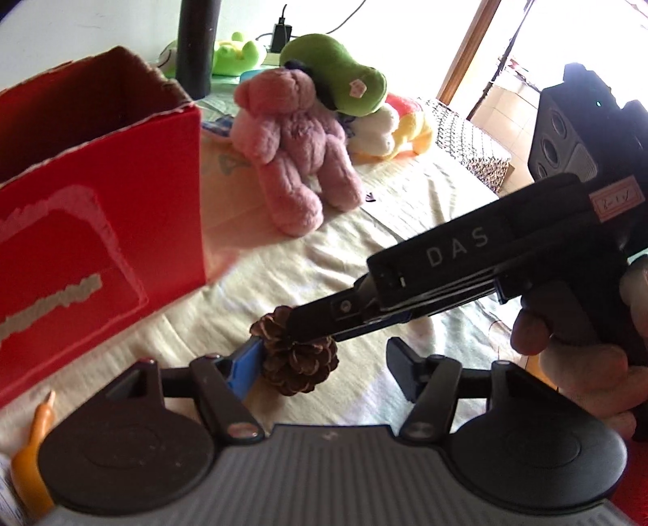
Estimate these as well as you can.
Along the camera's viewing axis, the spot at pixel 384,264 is 0.10 m out.
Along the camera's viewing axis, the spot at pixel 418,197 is 0.33 m out.
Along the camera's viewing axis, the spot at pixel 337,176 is 0.26 m out.
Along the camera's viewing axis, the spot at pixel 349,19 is 0.65 m out.
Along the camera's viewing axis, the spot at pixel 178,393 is 0.09 m out.
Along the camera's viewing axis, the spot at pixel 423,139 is 0.40 m out.
